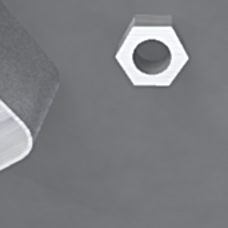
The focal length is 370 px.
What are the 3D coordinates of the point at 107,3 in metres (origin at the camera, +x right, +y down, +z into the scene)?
(-0.004, -0.068, 0.231)

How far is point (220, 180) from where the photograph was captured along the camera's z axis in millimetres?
306

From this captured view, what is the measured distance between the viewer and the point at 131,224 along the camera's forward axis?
1.153 feet

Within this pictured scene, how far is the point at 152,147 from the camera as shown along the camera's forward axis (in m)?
0.29

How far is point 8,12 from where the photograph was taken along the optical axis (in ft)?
0.79

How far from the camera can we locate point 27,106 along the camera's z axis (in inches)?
8.35

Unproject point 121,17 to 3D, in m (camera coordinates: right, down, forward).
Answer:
(0.005, -0.061, 0.235)

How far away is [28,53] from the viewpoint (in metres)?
0.24

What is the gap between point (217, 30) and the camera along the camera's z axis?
0.23 metres

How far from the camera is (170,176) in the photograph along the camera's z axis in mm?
309

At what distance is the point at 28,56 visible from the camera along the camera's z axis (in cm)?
23.6

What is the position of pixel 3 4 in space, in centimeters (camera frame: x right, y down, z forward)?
(-6.9, -6.8, 23.9)
